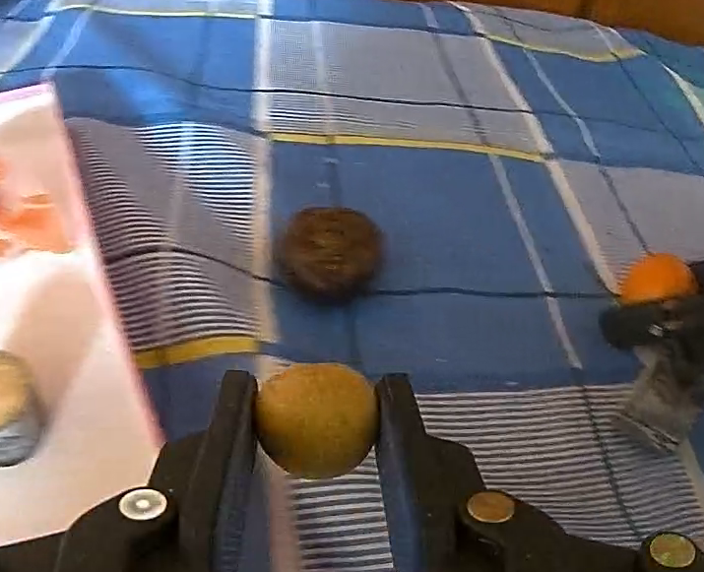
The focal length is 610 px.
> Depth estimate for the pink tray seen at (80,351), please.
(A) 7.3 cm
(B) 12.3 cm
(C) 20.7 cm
C
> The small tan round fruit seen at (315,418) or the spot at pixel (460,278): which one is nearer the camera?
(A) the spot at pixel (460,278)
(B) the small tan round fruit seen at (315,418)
B
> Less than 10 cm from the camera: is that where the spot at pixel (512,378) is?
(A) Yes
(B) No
B
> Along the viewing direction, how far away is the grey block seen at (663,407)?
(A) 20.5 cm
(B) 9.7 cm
A
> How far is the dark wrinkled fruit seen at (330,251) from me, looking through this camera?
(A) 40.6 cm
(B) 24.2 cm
B
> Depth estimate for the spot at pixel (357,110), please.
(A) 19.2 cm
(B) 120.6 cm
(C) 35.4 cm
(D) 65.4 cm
C
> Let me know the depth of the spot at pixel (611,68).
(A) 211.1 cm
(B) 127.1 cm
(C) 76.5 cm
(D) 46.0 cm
D
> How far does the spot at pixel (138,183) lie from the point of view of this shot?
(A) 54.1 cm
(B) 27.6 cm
B
